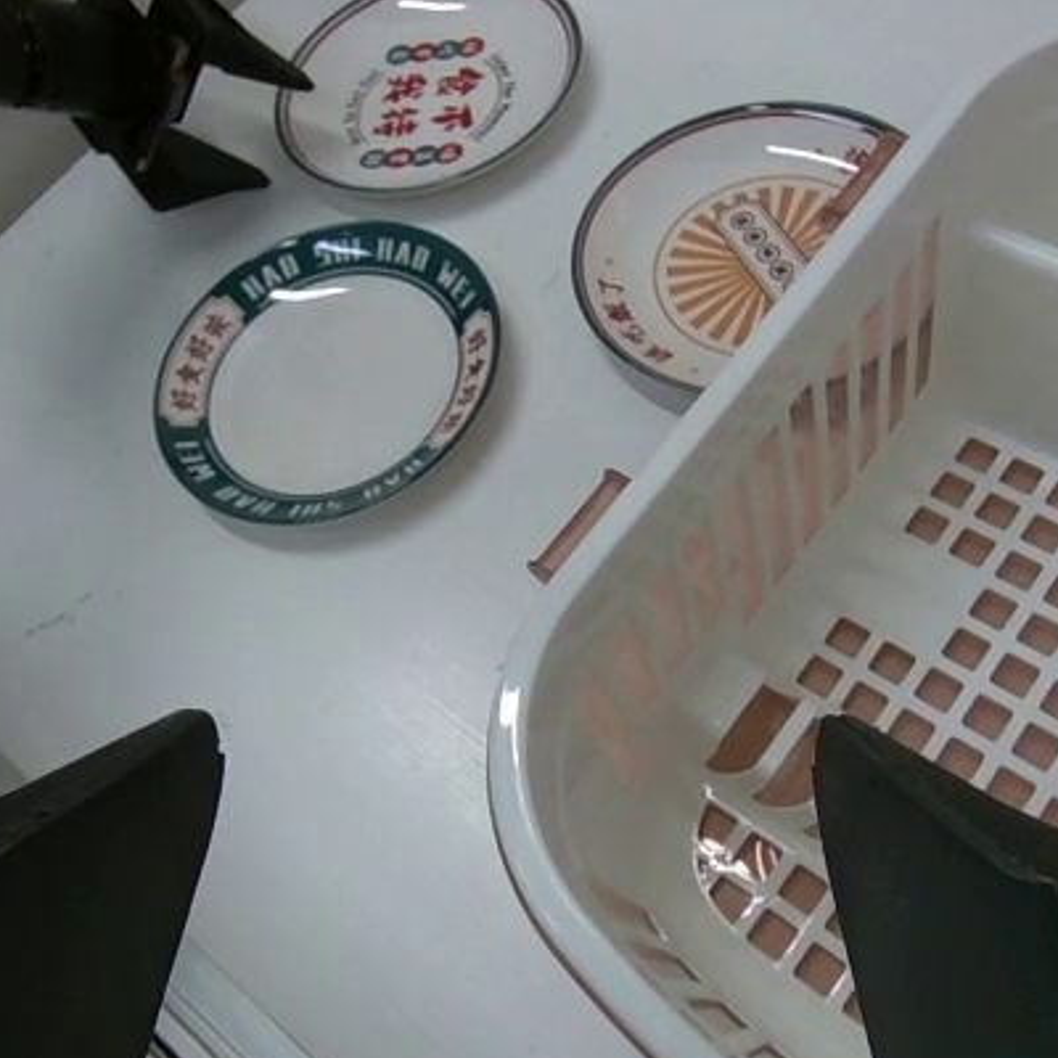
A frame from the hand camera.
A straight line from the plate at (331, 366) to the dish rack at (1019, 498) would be 0.36 metres long.
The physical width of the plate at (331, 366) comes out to 0.20 metres.
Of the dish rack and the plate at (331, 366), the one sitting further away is the plate.
